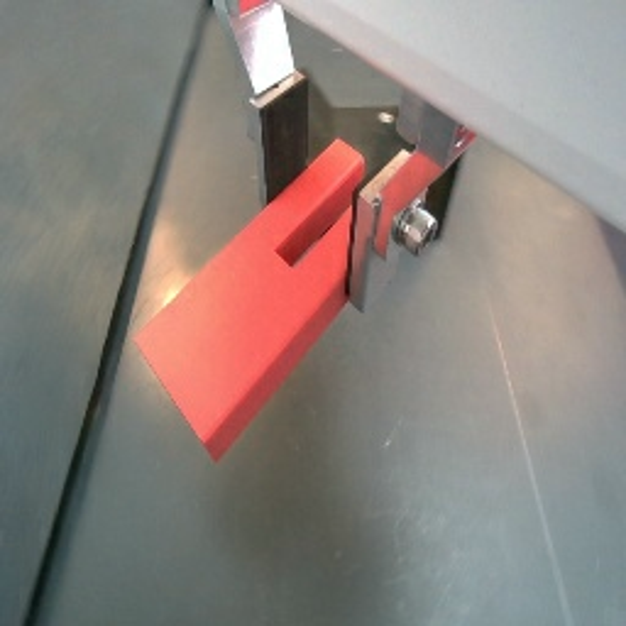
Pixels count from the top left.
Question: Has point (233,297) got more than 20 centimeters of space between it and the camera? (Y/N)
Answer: N.

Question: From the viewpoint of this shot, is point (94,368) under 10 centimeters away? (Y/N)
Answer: N.

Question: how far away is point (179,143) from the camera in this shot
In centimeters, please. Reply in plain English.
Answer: From the viewpoint of this photo, point (179,143) is 34.2 centimeters away.

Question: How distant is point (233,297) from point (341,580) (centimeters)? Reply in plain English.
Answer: In the real scene, point (341,580) and point (233,297) are separated by 12.1 centimeters, point to point.

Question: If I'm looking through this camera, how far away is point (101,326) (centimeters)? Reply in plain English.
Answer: From where the picture was taken, point (101,326) is about 23.8 centimeters away.

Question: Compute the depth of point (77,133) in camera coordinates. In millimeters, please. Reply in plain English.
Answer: Point (77,133) sits 270 millimeters from the camera.

